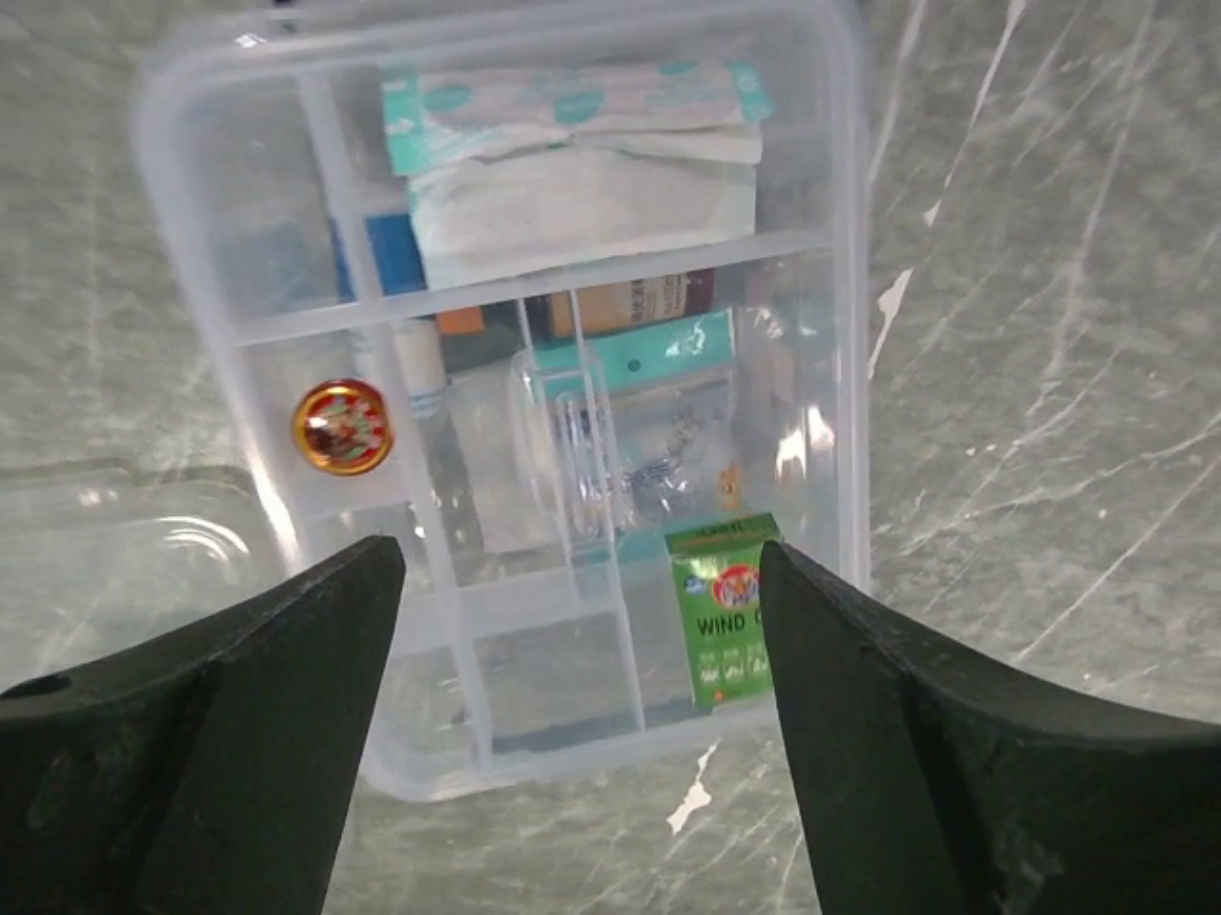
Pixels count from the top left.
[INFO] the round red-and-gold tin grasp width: 24 mm.
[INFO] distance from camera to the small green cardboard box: 221 mm.
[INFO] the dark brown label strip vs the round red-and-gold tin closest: The round red-and-gold tin.
